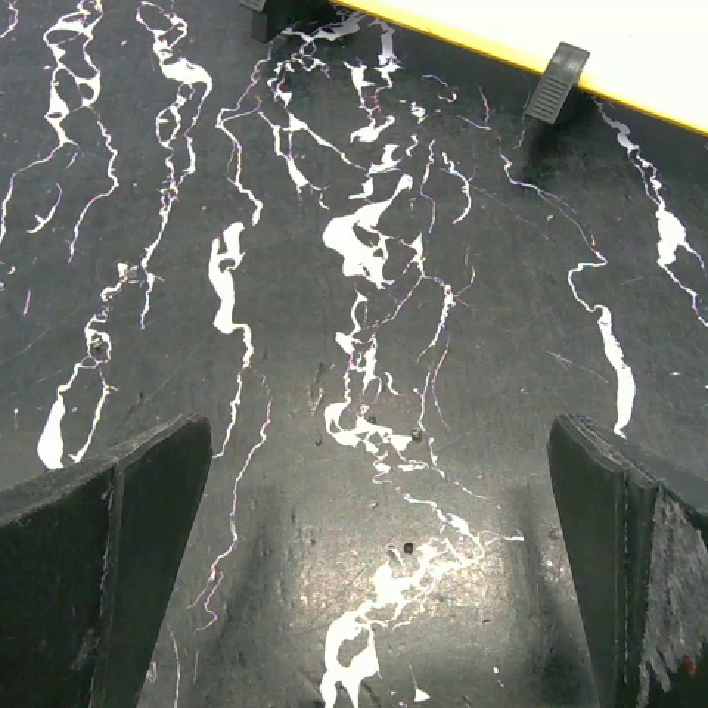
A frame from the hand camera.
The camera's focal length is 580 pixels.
Can you confirm the whiteboard at (601,37) lies to the right of the end effector?
a: No
b: Yes
b
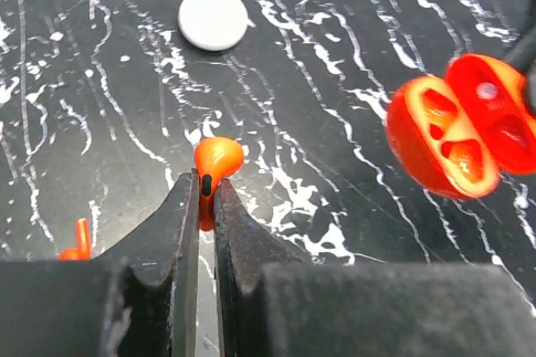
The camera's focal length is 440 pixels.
Can you confirm the red charging case at (466,125) lies to the right of the end effector?
a: No
b: Yes
b
